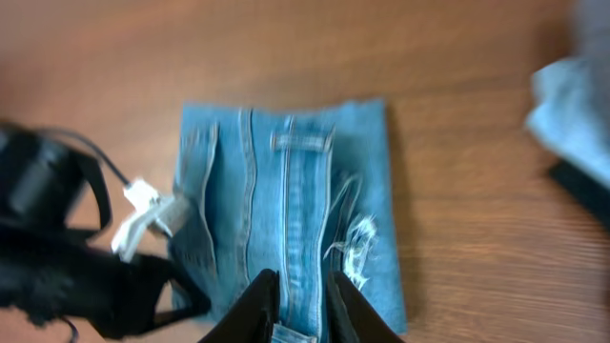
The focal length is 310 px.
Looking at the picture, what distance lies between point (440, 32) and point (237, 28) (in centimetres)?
25.3

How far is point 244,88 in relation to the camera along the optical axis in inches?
15.15

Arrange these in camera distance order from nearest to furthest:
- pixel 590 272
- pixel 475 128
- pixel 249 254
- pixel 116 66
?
pixel 590 272, pixel 475 128, pixel 249 254, pixel 116 66

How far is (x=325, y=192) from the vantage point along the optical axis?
27.5cm

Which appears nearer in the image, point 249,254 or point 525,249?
point 525,249

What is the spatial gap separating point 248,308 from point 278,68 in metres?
0.341

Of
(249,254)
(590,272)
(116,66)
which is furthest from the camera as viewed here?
(116,66)

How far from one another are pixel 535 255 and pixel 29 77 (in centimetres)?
84.2

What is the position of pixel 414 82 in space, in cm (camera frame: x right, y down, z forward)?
(11.0, -8.7, 30.4)

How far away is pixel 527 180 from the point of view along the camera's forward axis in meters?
0.250

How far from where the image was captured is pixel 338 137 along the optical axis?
1.012ft

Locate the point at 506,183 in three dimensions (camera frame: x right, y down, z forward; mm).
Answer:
(170, 11, 255)

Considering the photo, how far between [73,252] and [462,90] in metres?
0.351

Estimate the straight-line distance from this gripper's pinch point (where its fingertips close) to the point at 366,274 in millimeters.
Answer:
189

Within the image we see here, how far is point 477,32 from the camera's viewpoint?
29.1 centimetres

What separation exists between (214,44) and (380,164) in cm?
28.7

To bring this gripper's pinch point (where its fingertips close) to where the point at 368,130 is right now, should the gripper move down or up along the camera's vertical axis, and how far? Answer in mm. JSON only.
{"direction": "up", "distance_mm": 74}

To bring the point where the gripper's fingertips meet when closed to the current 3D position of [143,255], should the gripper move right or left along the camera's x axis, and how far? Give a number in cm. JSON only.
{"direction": "left", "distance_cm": 13.0}

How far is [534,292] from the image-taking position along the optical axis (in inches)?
9.16

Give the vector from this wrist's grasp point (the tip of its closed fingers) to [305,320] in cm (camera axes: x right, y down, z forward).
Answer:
(0.3, 9.8, 17.7)

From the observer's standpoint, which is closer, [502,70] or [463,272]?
[463,272]

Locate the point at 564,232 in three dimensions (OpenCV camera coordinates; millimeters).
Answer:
(200, 48, 234)

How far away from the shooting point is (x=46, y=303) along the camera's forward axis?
0.215m

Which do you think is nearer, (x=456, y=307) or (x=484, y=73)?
(x=456, y=307)

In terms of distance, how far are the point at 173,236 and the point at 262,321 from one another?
0.852 feet

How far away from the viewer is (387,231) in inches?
10.71

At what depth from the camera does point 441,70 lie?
0.296 metres
